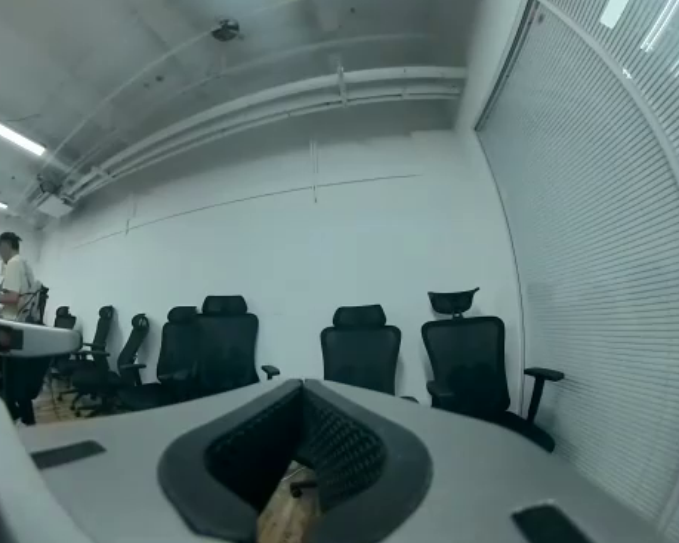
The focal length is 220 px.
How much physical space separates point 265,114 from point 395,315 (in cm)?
189.0

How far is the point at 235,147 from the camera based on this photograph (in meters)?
2.02

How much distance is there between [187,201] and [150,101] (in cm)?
140.6

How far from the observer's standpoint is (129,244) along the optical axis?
77.05 inches

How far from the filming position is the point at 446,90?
4.752 ft

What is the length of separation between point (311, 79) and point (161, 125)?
200.3 centimetres

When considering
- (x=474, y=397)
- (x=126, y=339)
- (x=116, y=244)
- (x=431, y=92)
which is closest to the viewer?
(x=474, y=397)

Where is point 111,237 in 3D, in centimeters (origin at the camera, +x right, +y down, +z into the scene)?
(-294.1, -47.2, 202.9)

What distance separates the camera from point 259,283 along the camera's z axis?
5.601ft

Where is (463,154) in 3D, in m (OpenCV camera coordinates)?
(1.080, -0.986, 1.711)

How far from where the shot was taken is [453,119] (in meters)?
1.72

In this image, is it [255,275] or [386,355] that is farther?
[255,275]

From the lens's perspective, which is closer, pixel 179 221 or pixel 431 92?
pixel 431 92

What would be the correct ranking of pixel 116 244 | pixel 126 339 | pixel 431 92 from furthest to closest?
1. pixel 116 244
2. pixel 126 339
3. pixel 431 92

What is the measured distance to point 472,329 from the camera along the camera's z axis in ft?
4.14

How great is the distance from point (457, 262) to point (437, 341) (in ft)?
2.09

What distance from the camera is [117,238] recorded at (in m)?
2.01

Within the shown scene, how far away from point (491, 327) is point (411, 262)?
685mm

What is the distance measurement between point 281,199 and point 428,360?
1706mm

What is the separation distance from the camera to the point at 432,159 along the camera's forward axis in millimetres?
1754

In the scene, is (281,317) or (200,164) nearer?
(281,317)

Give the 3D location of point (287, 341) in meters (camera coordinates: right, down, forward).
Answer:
(-0.382, 0.525, 1.603)

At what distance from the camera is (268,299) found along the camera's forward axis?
1.68m
